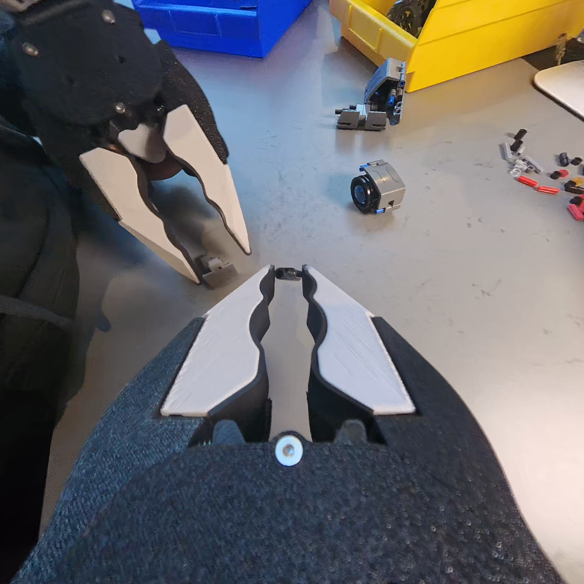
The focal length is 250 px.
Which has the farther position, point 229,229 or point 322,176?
point 322,176

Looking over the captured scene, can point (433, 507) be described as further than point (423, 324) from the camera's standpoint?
No

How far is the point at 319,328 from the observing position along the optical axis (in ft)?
0.33

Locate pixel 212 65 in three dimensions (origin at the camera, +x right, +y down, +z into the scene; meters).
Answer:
(-0.121, -0.344, 0.372)

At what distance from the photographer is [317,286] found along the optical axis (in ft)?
0.38

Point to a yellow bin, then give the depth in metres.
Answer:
(474, 47), 0.289 metres

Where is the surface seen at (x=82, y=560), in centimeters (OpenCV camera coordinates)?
(-3.3, 4.2, 3.8)

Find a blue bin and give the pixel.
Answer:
(221,25)

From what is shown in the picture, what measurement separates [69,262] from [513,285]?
366 millimetres

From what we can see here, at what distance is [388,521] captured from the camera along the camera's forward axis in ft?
0.14

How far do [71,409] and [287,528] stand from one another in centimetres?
21.2

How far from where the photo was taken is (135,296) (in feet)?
0.70

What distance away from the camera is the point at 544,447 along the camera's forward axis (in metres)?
0.15

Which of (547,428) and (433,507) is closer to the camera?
(433,507)

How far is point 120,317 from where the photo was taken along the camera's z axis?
205 mm

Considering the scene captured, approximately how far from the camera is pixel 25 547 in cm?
14.7

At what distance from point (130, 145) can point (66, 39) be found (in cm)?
5.3

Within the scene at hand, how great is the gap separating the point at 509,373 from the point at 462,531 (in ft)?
0.58

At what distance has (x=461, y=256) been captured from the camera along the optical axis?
0.21 metres

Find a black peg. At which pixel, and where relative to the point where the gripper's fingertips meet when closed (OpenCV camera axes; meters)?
(286, 273), offset (-0.004, 0.003, -0.006)

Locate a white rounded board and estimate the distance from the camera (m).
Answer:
(562,85), 0.292 m
